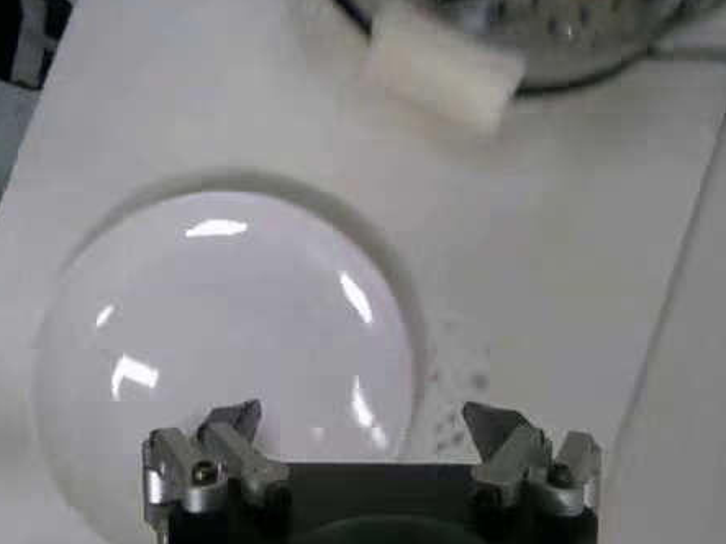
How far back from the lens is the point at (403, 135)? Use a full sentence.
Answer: The point at (403, 135) is at a depth of 48.9 cm.
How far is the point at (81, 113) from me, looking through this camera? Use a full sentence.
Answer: From the viewpoint of this photo, the point at (81, 113) is 44.7 cm away.
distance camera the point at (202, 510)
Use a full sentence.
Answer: From where the picture was taken, the point at (202, 510) is about 13.6 cm away.
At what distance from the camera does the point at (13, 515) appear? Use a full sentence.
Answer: The camera is separated from the point at (13, 515) by 42.9 cm.
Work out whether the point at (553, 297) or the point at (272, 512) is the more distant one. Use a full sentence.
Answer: Of the point at (553, 297) and the point at (272, 512), the more distant from the viewpoint is the point at (553, 297).
